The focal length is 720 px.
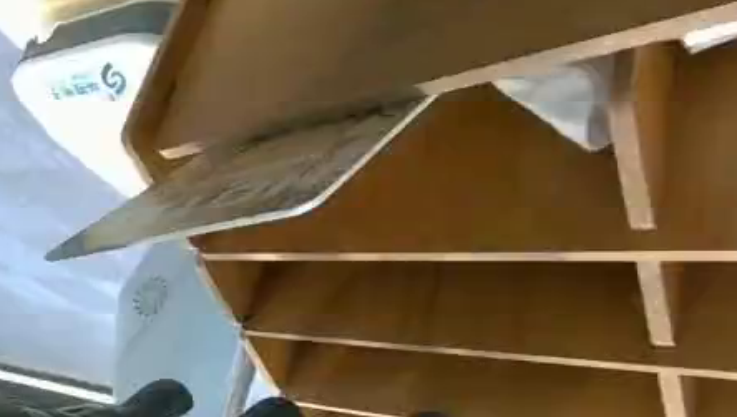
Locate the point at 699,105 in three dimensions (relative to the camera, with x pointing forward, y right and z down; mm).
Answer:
(132, 54, -17)

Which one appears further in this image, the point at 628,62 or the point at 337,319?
the point at 337,319

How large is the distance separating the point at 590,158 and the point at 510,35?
3.2cm

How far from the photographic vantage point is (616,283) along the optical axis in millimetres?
149

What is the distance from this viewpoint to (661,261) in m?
0.128

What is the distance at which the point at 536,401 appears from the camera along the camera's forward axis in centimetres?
16.7

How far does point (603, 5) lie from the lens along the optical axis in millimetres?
110

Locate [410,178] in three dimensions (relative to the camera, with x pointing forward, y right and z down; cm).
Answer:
(15.6, 0.8, -0.6)

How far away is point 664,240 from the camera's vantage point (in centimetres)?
12.2

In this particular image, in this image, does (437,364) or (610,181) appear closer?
(610,181)

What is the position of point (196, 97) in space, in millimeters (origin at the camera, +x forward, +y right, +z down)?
(164, -40, -26)

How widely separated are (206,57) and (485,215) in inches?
3.07

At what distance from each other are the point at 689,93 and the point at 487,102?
3.8 cm

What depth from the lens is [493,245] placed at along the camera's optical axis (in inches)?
5.34

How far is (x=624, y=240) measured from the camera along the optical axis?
0.409ft

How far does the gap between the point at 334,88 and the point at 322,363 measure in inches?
3.61

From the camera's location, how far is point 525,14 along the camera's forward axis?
11.8cm

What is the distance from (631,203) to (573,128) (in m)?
0.015

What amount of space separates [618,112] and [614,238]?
0.072 feet

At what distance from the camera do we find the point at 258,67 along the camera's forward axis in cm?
15.6

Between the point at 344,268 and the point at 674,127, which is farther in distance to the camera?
the point at 344,268
